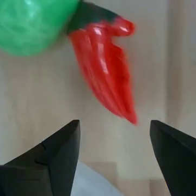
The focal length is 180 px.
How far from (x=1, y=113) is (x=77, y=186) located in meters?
0.10

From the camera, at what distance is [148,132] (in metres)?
0.15

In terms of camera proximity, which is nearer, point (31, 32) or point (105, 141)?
point (31, 32)

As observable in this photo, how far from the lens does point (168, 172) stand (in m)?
0.08

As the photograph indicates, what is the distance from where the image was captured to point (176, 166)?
78 mm

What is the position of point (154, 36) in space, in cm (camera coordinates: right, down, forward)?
(4.2, -4.6, 13.1)

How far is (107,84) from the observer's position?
12.1 cm

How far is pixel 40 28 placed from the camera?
0.354ft

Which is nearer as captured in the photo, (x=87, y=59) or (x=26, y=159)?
(x=26, y=159)

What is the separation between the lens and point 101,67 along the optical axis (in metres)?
0.12

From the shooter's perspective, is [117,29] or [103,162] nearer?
[117,29]

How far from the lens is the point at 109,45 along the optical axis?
11.7 centimetres

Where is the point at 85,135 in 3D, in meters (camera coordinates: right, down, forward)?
(-0.011, 0.034, 0.159)

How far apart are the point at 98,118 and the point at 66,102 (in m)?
0.03

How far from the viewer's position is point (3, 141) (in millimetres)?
168

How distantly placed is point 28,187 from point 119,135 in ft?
0.39

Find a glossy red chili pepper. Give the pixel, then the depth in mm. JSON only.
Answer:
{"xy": [108, 69], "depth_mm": 118}
